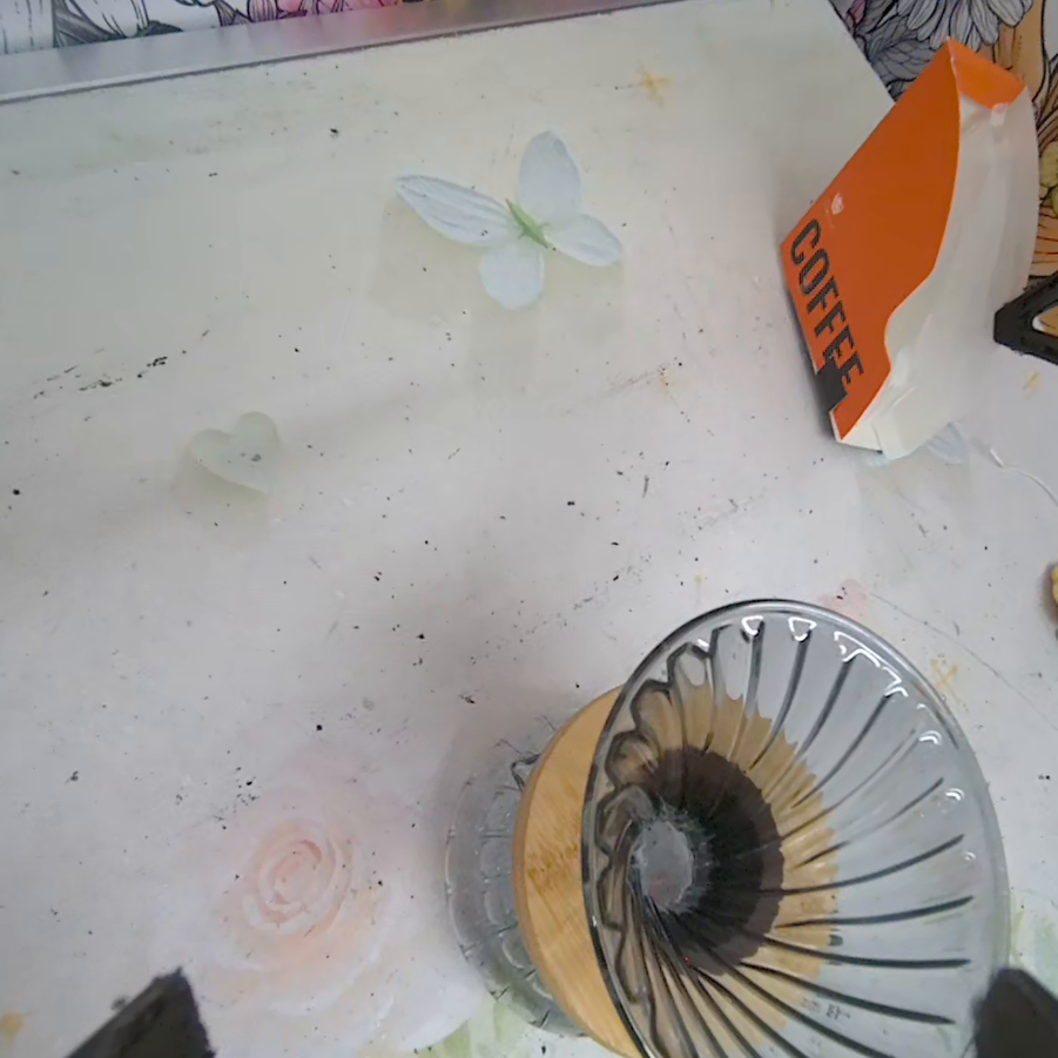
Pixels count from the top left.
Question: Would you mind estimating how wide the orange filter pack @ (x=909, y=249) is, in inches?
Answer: Approximately 4.2 inches

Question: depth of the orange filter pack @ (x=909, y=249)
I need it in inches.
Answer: Approximately 15.6 inches

